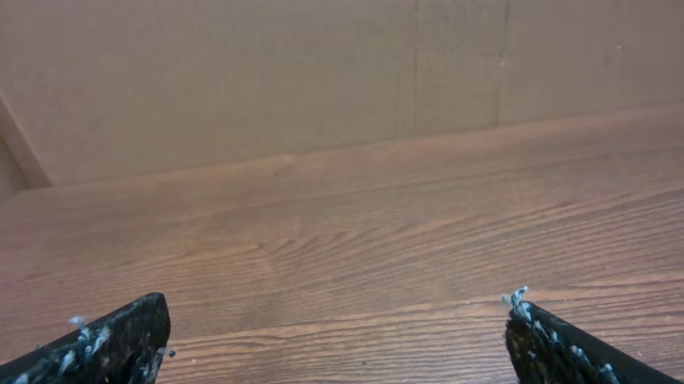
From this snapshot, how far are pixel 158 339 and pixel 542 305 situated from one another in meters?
0.291

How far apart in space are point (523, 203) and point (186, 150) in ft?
1.737

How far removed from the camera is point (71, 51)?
514 mm

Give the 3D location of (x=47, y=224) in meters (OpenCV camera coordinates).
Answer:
(-0.429, 0.047, 0.499)

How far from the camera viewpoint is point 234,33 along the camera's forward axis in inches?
20.45

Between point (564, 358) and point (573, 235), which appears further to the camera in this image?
point (573, 235)

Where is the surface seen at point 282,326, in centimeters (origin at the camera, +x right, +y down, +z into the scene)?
(-5.1, 11.5, 29.5)

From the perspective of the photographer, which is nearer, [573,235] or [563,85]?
[573,235]

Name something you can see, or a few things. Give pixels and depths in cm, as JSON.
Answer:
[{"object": "brown cardboard wall", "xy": [320, 74], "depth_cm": 55.7}]

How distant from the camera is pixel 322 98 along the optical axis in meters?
0.576

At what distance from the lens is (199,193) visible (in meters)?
0.528

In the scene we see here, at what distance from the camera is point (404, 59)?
0.556 meters

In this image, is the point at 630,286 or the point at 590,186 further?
the point at 590,186

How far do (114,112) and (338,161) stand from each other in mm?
373

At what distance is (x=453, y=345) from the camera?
0.262 metres

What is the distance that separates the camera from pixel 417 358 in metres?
0.256

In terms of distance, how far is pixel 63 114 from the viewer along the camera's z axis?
0.558 m

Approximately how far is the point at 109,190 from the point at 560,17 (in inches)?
30.85
